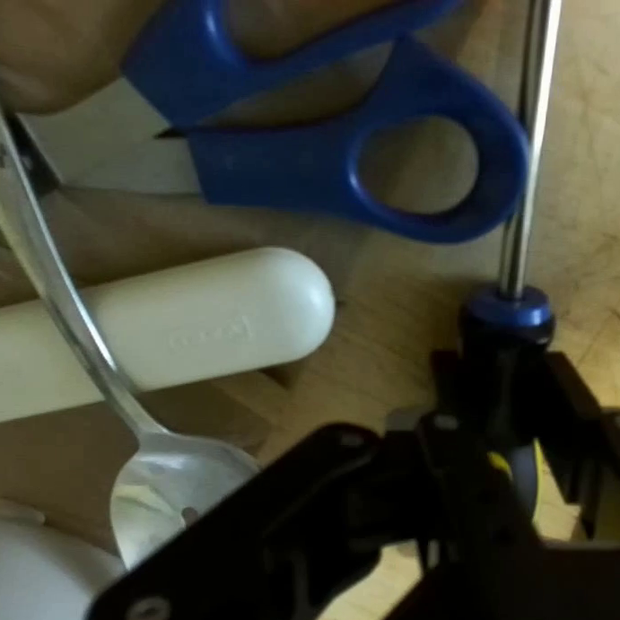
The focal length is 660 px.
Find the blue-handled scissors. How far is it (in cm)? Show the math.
Location: (284, 169)
Edge pixels: (24, 121), (517, 121)
Span in pixels = 517 - 24 = 493 px
Physical span ≈ 10.6 cm
Distance from the camera = focal length × physical span / span in pixels = 660 × 10.6 / 493 = 14.2 cm
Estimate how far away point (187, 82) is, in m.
0.135
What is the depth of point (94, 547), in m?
0.208
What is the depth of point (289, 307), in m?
0.153
